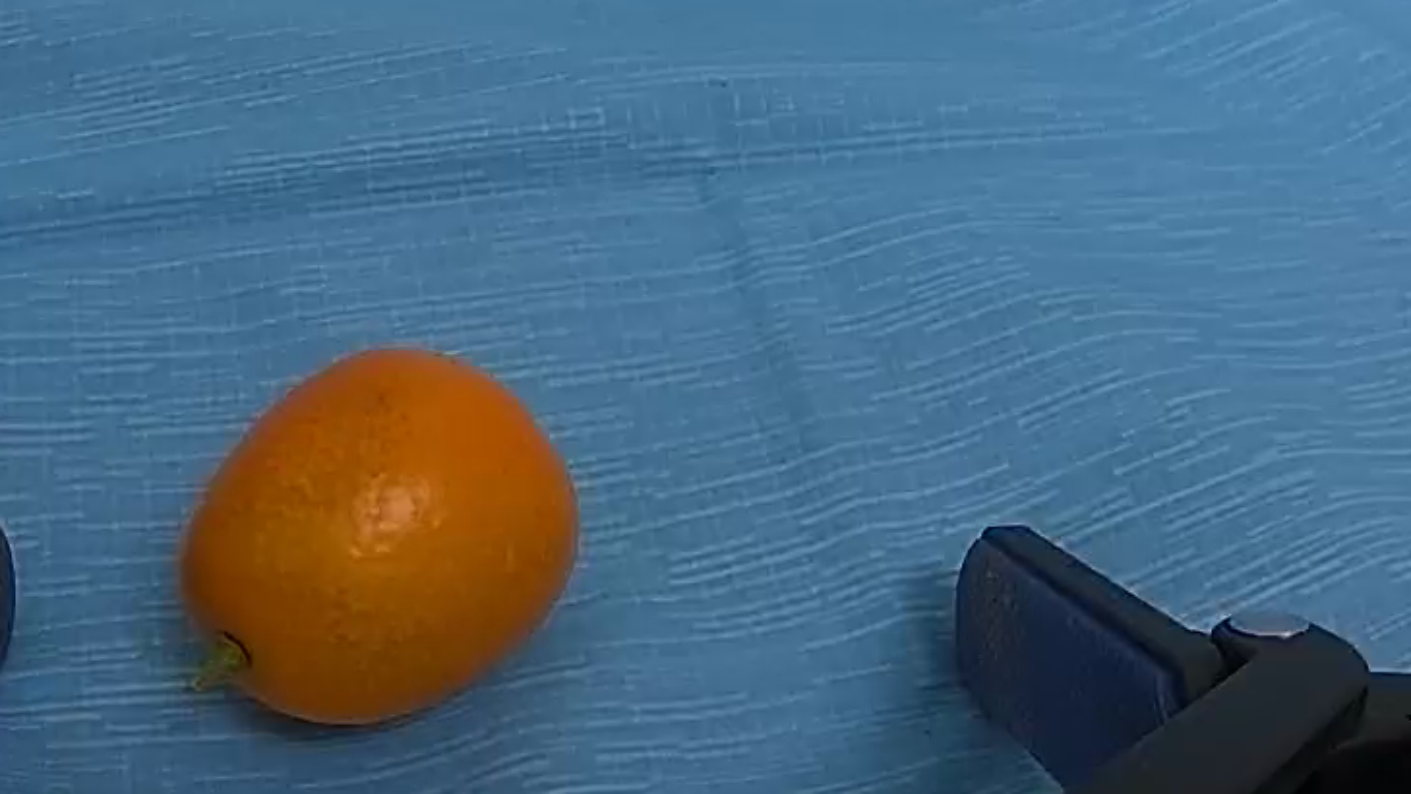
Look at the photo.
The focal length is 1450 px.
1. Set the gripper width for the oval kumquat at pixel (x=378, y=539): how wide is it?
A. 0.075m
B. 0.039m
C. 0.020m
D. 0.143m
B
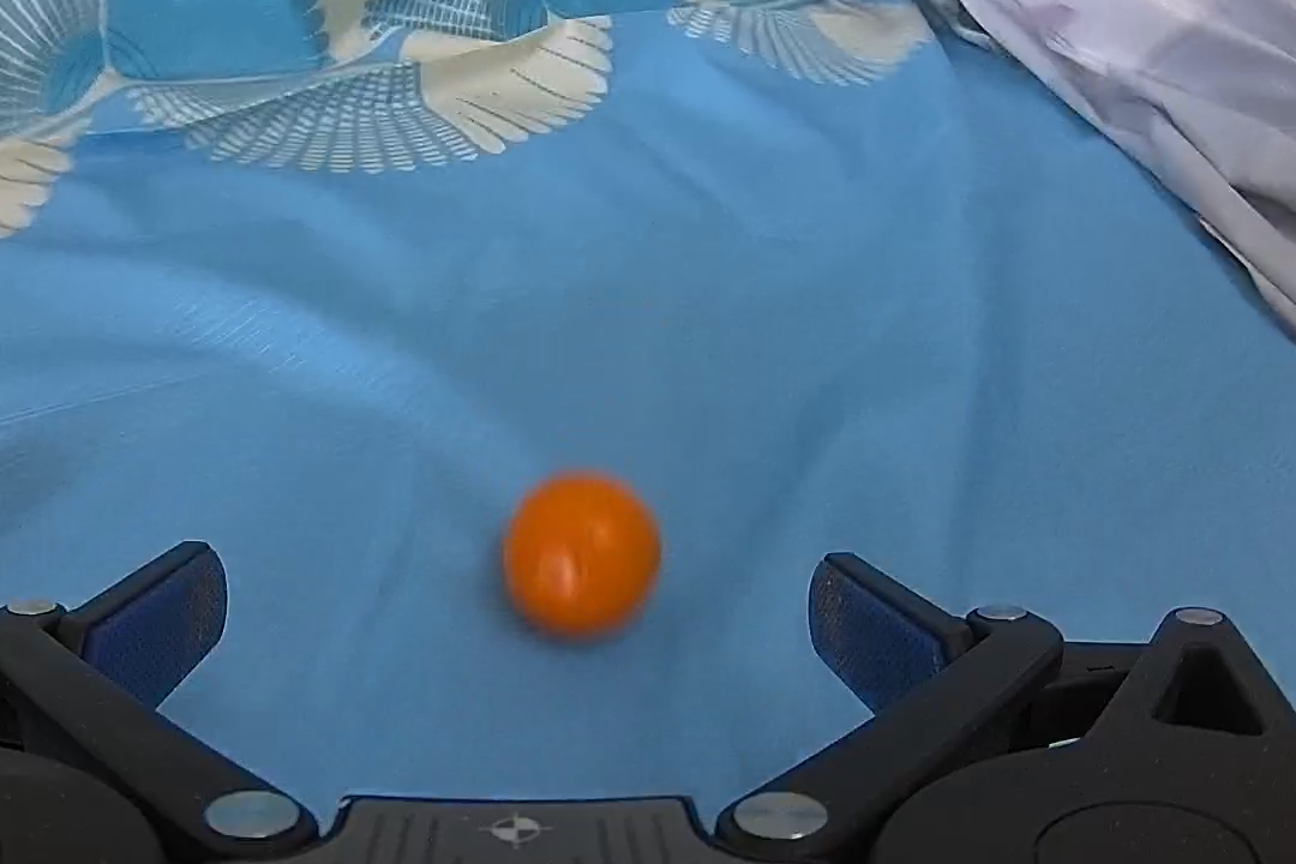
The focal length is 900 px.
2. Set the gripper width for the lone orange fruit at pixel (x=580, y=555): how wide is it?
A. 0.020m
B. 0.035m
B
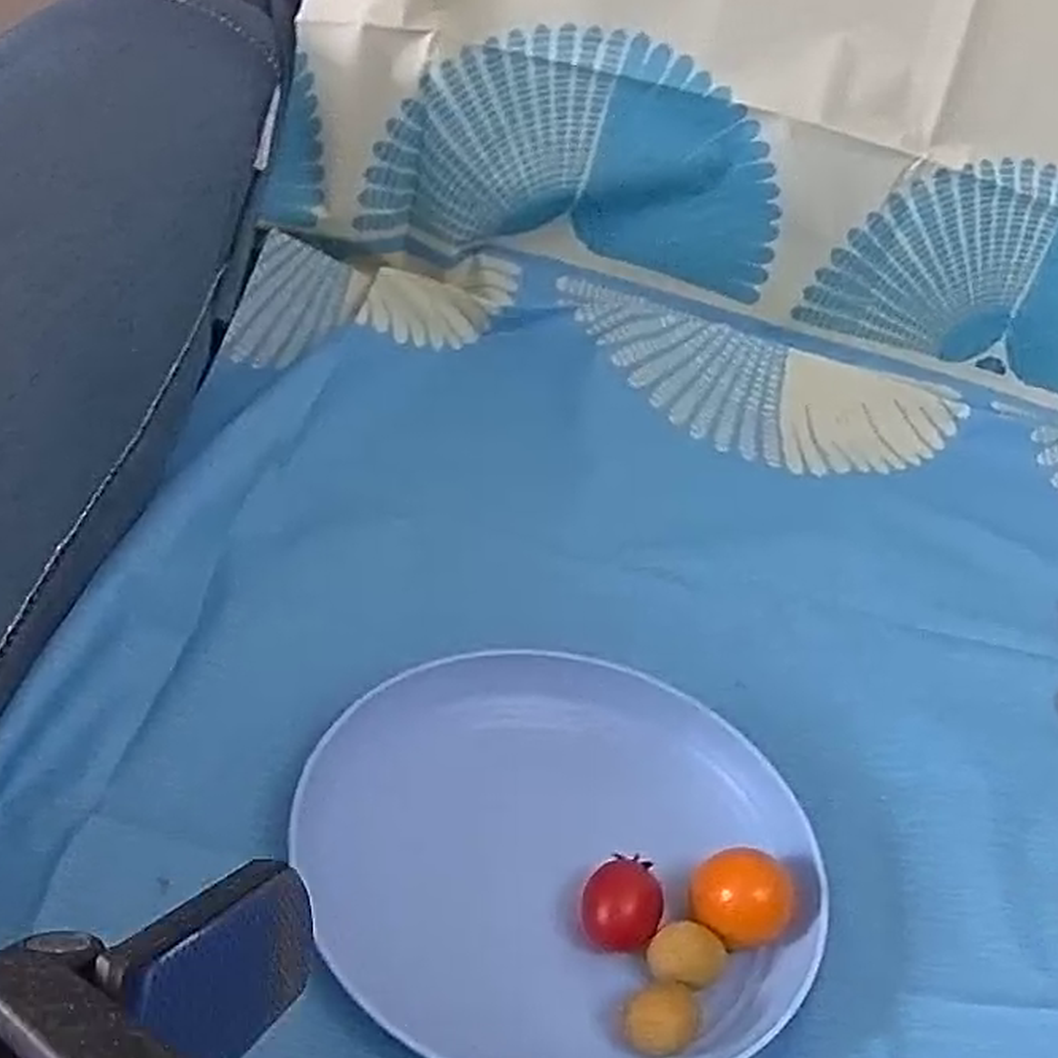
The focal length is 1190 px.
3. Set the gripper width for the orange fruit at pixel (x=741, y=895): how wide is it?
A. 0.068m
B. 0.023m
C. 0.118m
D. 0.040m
D
